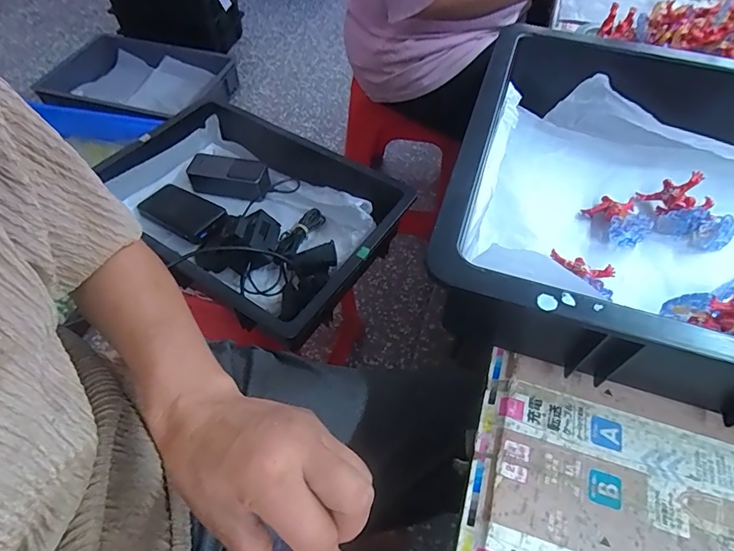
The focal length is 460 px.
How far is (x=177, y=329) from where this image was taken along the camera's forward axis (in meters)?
0.326

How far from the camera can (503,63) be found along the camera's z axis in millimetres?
409

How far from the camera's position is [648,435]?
305mm

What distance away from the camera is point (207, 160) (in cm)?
79.0

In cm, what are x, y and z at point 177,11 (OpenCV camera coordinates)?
(-75.5, -105.5, 181.9)

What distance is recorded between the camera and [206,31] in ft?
6.080

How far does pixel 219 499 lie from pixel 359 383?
25.2 centimetres

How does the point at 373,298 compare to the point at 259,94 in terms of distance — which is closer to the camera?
the point at 373,298

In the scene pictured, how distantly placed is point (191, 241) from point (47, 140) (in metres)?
0.422

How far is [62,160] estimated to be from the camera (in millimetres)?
293

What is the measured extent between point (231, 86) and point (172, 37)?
33.1 cm

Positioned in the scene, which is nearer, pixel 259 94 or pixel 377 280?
pixel 377 280

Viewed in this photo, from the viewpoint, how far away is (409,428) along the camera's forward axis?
0.446 m

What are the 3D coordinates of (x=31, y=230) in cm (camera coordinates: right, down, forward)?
(-18.2, -2.5, 24.7)

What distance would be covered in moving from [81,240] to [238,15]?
1940 millimetres

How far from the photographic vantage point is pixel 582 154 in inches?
17.91

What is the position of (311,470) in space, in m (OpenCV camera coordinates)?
(-0.028, 0.097, 0.228)

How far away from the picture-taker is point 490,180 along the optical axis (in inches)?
15.47

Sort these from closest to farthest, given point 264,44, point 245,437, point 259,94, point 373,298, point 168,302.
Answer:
1. point 245,437
2. point 168,302
3. point 373,298
4. point 259,94
5. point 264,44

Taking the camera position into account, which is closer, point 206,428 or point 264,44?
point 206,428

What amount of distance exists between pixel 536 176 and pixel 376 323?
791 mm

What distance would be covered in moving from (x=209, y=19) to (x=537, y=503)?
2.101m

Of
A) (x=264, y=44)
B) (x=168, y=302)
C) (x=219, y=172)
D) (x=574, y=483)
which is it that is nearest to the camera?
(x=574, y=483)
